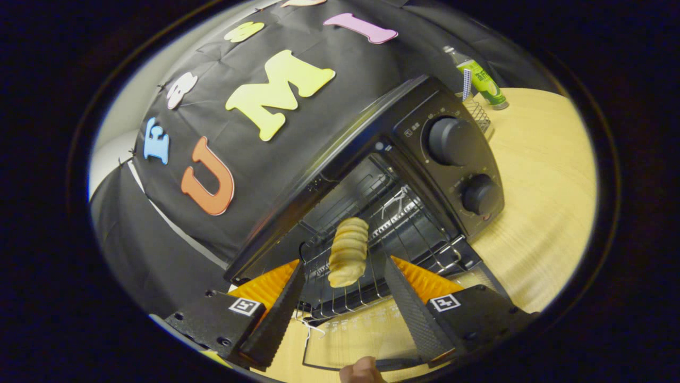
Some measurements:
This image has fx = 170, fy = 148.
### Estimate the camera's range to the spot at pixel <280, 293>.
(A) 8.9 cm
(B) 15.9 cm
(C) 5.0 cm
(A)

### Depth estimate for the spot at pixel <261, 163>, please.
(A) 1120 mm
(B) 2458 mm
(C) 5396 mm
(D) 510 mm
(D)

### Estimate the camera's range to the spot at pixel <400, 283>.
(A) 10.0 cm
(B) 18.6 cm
(A)

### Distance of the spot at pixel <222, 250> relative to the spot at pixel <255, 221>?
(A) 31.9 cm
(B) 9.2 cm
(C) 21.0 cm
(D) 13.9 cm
(A)

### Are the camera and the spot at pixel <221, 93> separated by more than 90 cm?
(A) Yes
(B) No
(B)

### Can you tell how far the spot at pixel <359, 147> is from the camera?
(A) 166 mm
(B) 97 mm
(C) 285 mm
(B)

